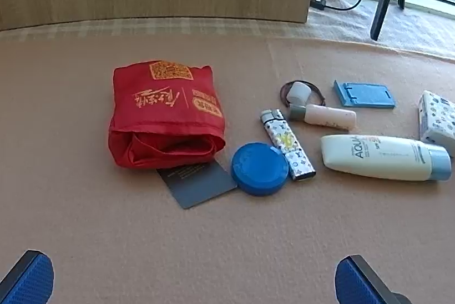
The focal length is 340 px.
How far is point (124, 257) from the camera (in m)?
0.248
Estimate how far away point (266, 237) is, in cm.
26.0
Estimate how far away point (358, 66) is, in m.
0.403
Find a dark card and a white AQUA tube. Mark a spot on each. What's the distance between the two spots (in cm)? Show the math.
Dark card: at (191, 184), depth ~ 28.8 cm
White AQUA tube: at (379, 157), depth ~ 28.1 cm
Difference across the image ~ 17.3 cm
Depth difference = 28.8 - 28.1 = 0.7 cm
Distance = sqrt(difference across the image**2 + depth difference**2) = sqrt(17.3**2 + 0.7**2) = 17.3 cm
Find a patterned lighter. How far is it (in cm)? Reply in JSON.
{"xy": [277, 129], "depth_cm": 31.8}
